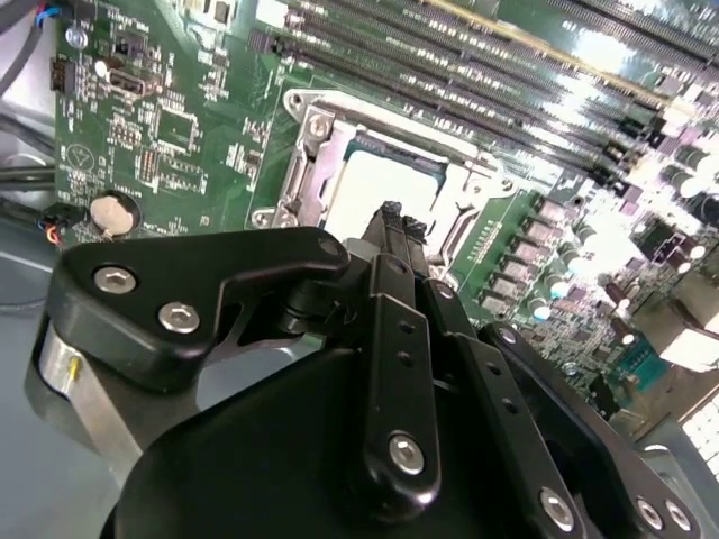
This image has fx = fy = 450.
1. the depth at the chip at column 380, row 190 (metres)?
Measured from the camera, the chip at column 380, row 190 is 0.186 metres away.
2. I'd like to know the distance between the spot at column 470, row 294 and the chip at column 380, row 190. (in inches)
The spot at column 470, row 294 and the chip at column 380, row 190 are 2.8 inches apart.
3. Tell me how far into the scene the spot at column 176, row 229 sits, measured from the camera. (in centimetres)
From the lens, the spot at column 176, row 229 is about 21.3 centimetres away.
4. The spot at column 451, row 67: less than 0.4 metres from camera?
Yes.
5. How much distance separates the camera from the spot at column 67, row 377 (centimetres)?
The estimated depth of the spot at column 67, row 377 from the camera is 7.3 centimetres.
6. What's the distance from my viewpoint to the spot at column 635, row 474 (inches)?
The estimated depth of the spot at column 635, row 474 from the camera is 3.3 inches.
